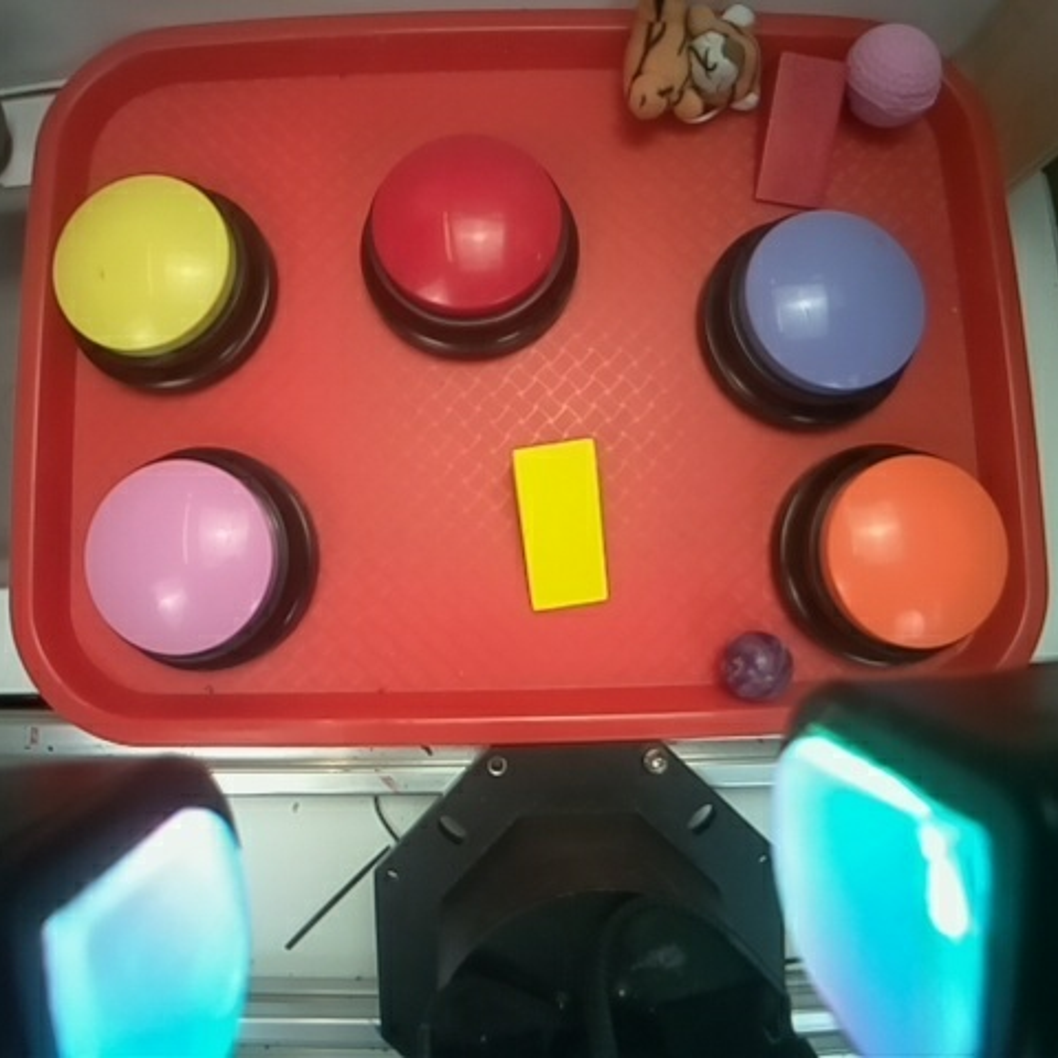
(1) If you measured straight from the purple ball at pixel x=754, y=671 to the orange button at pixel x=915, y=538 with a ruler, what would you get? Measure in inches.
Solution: The estimated distance from the orange button at pixel x=915, y=538 to the purple ball at pixel x=754, y=671 is 3 inches.
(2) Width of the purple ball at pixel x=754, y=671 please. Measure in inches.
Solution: The purple ball at pixel x=754, y=671 has a width of 1 inch.
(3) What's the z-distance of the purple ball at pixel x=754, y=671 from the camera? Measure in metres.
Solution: From the lens, the purple ball at pixel x=754, y=671 is about 0.27 metres away.
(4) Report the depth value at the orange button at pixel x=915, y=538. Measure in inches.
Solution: The z-distance from the camera to the orange button at pixel x=915, y=538 is 10 inches.
